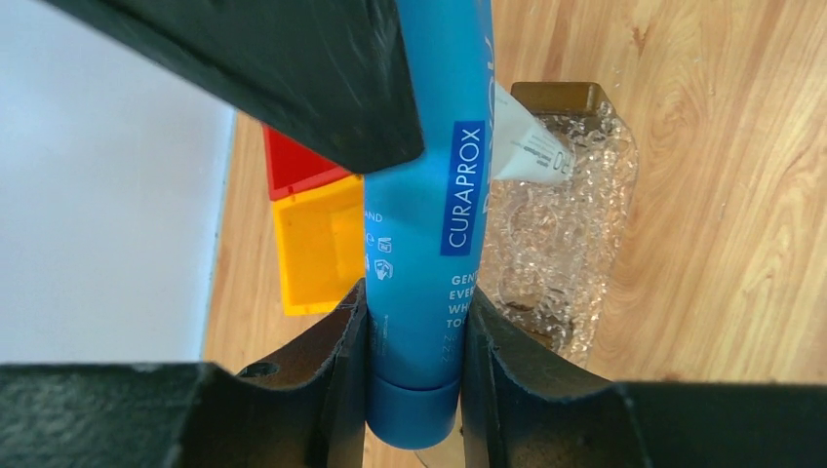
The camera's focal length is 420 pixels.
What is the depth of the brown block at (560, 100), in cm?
27.6
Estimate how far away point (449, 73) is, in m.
0.085
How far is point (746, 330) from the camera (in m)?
0.289
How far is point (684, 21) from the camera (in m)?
0.307
